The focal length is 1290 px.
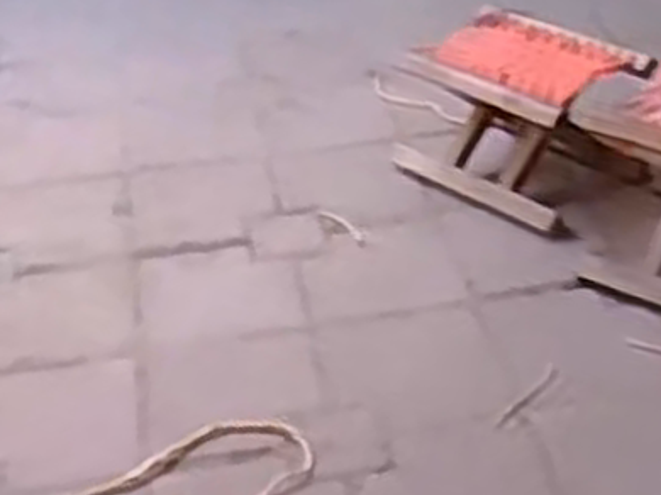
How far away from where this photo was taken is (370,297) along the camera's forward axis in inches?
63.70

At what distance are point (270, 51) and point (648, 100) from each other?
858 mm

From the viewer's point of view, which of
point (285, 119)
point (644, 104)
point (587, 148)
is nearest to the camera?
point (644, 104)

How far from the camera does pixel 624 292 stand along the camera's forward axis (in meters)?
1.604

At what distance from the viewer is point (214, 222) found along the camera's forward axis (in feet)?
5.921

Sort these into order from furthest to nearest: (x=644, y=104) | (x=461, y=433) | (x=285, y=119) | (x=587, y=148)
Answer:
(x=285, y=119) → (x=587, y=148) → (x=644, y=104) → (x=461, y=433)

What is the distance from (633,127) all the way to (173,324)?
1.987ft

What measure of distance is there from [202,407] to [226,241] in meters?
0.352

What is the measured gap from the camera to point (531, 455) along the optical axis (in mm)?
1352

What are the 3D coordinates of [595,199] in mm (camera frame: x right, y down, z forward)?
(376, -69, 1825)

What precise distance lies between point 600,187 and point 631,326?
323mm

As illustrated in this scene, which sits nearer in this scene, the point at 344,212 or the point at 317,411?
the point at 317,411

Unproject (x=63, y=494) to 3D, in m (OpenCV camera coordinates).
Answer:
(-0.278, 0.257, 1.360)

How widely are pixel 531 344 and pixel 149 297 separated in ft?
1.608

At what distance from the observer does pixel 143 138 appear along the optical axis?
6.613 feet

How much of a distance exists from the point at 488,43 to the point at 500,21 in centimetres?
8.4

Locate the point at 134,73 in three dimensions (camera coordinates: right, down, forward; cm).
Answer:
(-33.5, -29.8, 220.7)

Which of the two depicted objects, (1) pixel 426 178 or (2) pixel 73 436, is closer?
(2) pixel 73 436

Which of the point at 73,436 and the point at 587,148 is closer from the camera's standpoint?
the point at 73,436

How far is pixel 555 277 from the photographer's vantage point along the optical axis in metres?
1.640

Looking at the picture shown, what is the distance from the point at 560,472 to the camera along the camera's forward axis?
133.8 cm

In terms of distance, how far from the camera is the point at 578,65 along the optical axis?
173.5 cm

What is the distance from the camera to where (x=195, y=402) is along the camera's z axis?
1.466m
